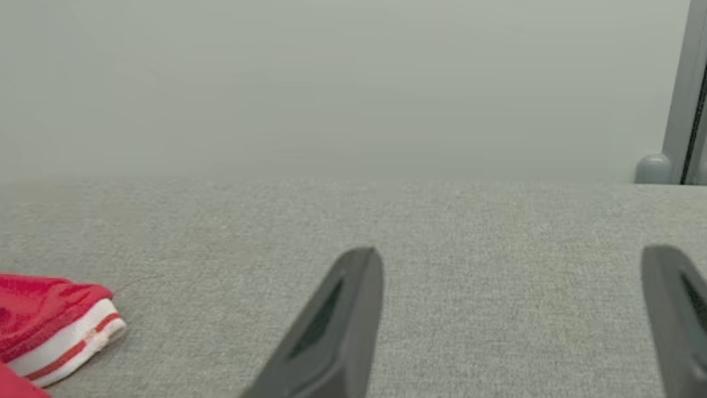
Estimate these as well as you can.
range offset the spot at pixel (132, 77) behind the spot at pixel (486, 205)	39.5cm
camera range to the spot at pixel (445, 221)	36.0cm
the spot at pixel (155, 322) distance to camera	30.2cm
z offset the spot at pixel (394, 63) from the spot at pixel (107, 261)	34.7cm
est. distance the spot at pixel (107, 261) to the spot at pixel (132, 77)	45.8cm
